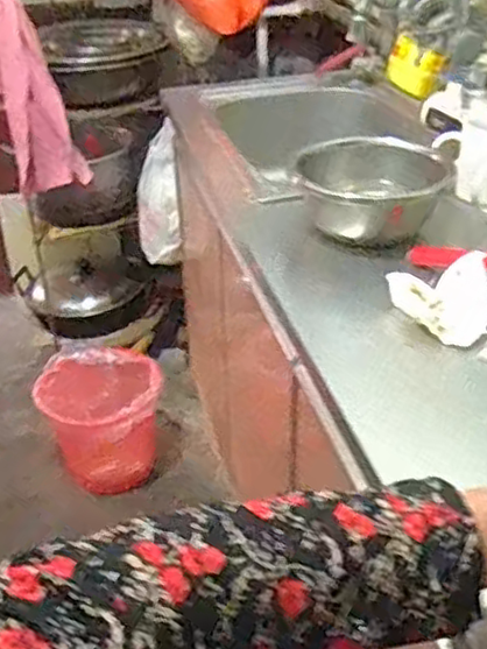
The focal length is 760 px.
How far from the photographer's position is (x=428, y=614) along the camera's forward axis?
0.373 m

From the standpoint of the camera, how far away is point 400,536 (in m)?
0.368

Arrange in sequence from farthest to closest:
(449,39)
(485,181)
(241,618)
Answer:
(449,39) > (485,181) > (241,618)

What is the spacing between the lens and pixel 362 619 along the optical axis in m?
0.357

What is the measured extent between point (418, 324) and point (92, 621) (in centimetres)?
53.4

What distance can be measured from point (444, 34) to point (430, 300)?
20.50 inches

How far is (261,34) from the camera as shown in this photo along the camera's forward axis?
197.7cm

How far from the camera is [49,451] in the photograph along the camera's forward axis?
1.648 m

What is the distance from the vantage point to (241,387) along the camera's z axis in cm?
152.4

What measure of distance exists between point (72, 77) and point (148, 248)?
40.2 cm

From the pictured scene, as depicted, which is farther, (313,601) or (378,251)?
(378,251)

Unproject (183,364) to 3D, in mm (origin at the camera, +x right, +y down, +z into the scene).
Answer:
(-155, 101, 1953)

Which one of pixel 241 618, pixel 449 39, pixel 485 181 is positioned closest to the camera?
pixel 241 618

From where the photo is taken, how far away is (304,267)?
945mm

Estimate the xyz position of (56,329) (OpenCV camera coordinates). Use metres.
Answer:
(-0.487, 0.012, 1.974)

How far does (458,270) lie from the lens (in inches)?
29.69

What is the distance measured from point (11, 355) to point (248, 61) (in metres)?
0.989

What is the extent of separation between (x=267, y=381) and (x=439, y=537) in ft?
3.778

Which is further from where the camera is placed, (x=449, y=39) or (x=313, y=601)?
(x=449, y=39)

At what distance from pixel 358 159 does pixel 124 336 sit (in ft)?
3.682

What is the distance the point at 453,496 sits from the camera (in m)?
0.398

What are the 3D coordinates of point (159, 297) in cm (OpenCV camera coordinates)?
(-21.9, -7.0, 196.2)
